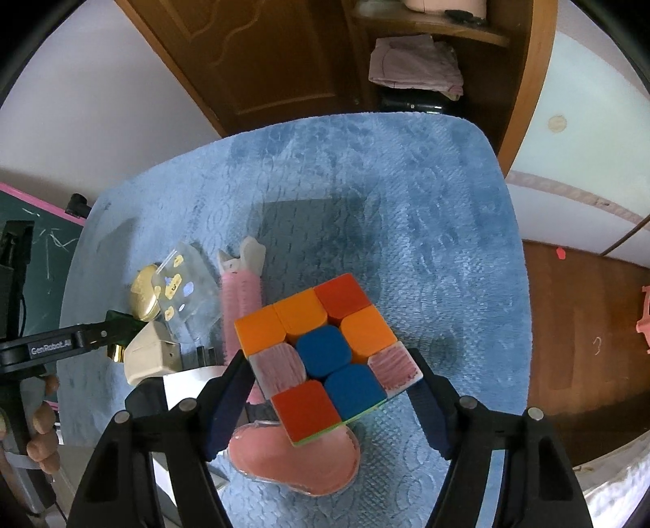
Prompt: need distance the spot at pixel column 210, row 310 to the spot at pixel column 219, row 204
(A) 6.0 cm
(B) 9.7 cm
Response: B

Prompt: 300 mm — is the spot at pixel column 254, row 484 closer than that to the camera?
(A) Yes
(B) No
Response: A

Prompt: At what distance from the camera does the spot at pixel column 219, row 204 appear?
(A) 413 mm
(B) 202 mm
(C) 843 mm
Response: B

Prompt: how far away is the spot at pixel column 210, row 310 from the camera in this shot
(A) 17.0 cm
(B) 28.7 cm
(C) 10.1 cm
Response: A

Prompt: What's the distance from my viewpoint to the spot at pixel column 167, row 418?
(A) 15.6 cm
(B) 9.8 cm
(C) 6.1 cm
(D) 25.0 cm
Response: C

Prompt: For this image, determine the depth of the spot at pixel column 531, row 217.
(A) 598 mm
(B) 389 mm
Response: A

